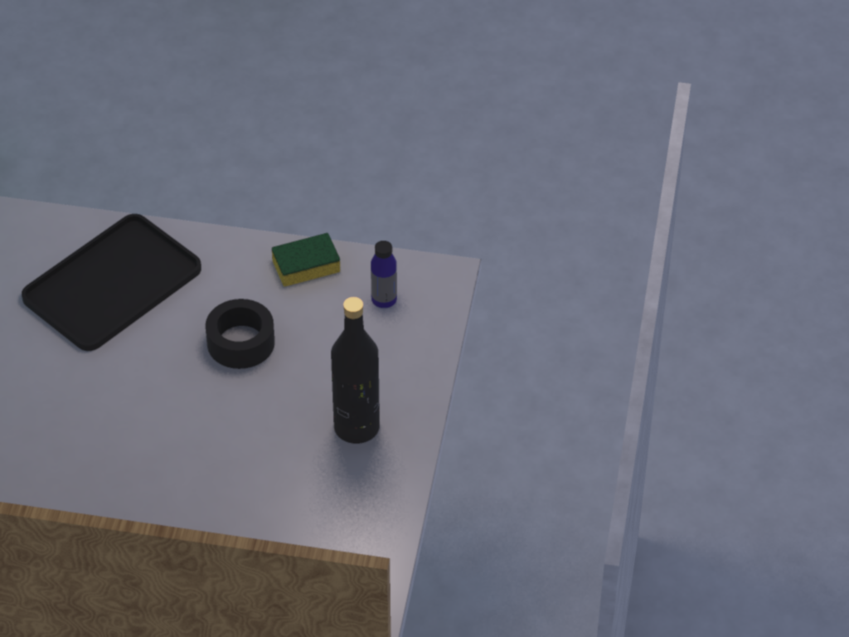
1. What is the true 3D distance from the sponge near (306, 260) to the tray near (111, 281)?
0.34 meters
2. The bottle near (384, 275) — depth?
4.14 meters
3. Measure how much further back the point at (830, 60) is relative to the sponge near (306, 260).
1.50 meters
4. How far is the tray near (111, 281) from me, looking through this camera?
4.23 meters
